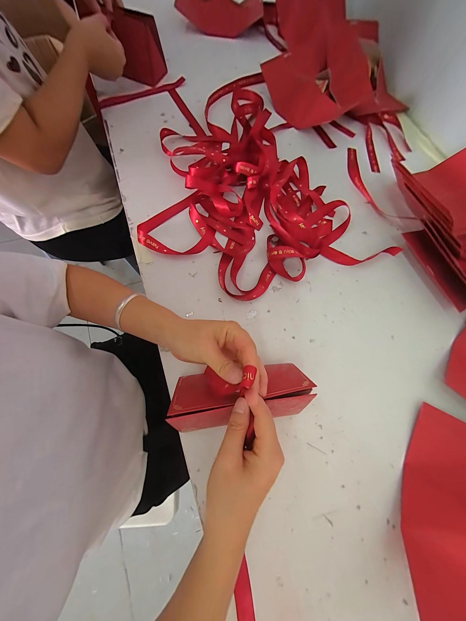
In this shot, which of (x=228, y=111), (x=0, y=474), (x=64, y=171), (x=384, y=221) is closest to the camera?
(x=0, y=474)

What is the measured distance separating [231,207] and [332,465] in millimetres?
434

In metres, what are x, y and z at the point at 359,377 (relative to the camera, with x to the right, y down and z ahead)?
(0.191, 0.102, 0.308)

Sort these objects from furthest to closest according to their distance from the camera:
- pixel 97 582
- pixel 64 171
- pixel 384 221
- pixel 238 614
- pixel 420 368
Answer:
pixel 97 582, pixel 64 171, pixel 384 221, pixel 420 368, pixel 238 614

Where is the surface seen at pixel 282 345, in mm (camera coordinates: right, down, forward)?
(76, 54, 312)

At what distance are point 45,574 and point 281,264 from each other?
40.9cm

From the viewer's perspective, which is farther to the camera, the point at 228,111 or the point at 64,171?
the point at 228,111

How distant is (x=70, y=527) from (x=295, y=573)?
0.821 feet

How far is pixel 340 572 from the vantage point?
23.8cm

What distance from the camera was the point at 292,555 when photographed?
0.789ft

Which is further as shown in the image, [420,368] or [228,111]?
[228,111]

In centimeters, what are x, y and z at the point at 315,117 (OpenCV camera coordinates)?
(18.4, -43.3, 45.6)

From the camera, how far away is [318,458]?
0.895ft

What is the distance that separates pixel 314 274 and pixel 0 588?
0.442 m

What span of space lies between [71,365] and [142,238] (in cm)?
21.0

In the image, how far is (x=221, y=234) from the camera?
36.6 cm

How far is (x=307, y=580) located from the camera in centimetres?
23.5

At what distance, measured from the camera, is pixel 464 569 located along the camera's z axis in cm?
20.8

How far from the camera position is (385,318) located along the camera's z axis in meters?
0.341

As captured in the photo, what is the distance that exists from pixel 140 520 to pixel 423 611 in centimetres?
52.0

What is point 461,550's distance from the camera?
0.216 metres

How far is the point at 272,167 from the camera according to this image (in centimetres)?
38.4

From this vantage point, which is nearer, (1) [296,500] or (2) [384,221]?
(1) [296,500]
